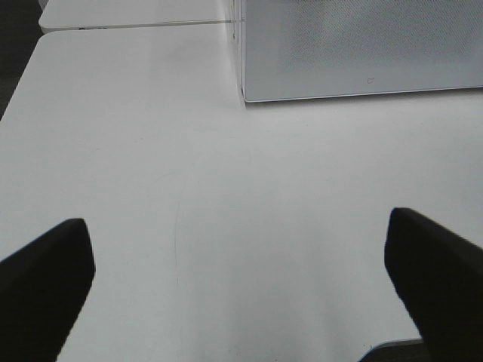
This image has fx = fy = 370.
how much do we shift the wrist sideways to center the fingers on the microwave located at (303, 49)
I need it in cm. right by 8.2
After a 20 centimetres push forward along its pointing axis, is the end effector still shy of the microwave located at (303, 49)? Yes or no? yes
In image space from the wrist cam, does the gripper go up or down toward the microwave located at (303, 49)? up
